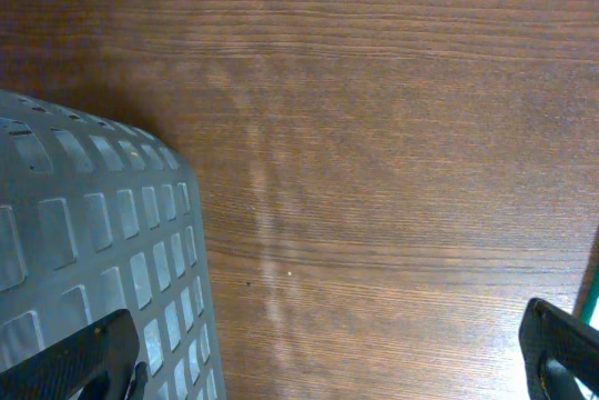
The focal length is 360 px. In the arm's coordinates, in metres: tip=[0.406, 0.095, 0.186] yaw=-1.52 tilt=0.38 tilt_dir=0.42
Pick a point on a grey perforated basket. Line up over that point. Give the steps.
Grey perforated basket: pixel (64, 222)
Where the gripper would land: (354, 217)
Gap right in the picture ≈ -0.106 m
Gap up in the picture ≈ 0.019 m
Picture right, in the arm's axes = (cos(yaw), sin(yaw)) = (cos(-1.52), sin(-1.52)) = (0.051, -0.999)
Picture up, in the arm's axes = (-sin(yaw), cos(yaw)) = (0.999, 0.051)
Move = gap right · picture right + gap up · picture up = -0.106 · (0.051, -0.999) + 0.019 · (0.999, 0.051) = (0.014, 0.107) m
New position = tip + move = (0.406, 0.095) + (0.014, 0.107) = (0.420, 0.202) m
Distance to move = √(0.014² + 0.107²) = 0.108 m
Lined up already (within 0.02 m)? 0.108 ≥ 0.02, so no
